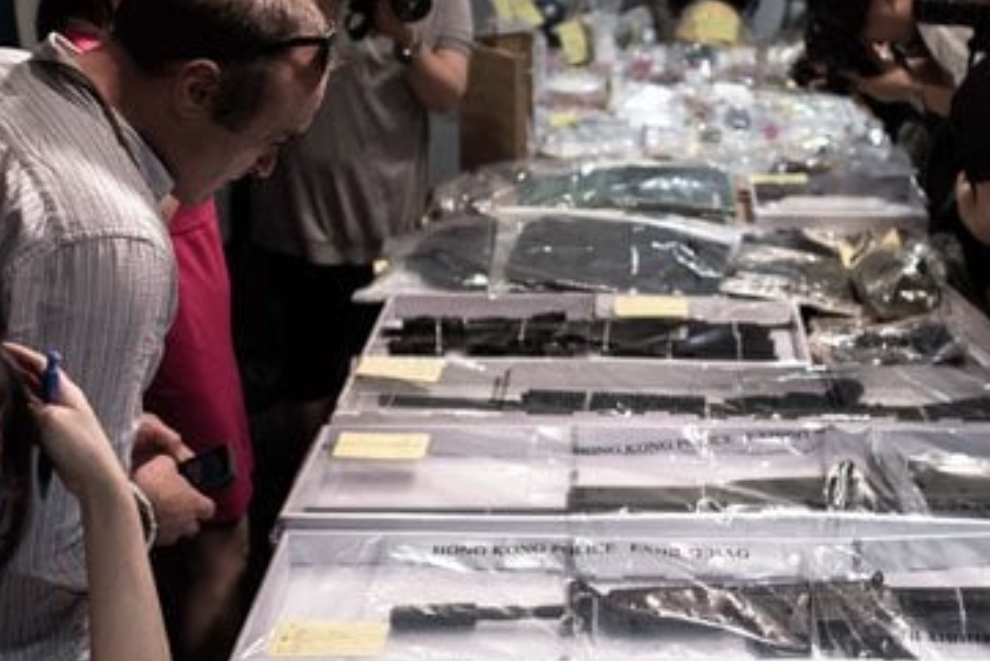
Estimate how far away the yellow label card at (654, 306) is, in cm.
238.3
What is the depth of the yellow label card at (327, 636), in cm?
151.9
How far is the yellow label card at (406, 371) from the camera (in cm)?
215.2
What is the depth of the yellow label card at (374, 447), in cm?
189.8
